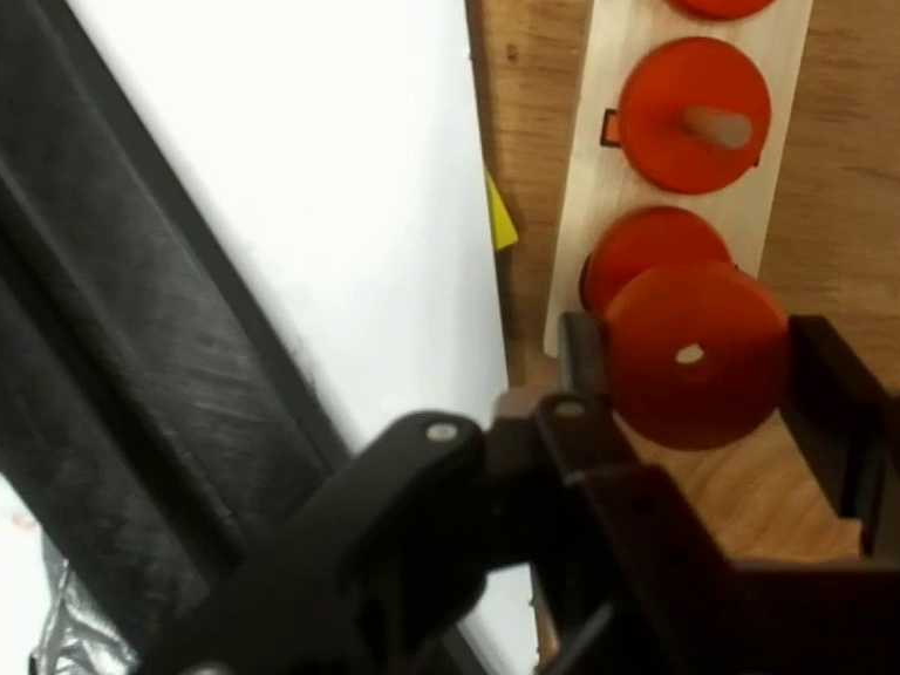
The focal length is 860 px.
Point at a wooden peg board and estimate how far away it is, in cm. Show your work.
Pixel: (634, 20)
Endpoints: (581, 75), (790, 107)
Apparent span = sqrt((790 - 581)^2 + (107 - 75)^2) = 211 px
True span: about 5.3 cm
Depth = focal length * true span / apparent span = 860 * 5.3 / 211 = 21.6 cm
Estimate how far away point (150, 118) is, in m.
0.189
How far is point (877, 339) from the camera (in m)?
0.244
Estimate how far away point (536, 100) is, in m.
0.218
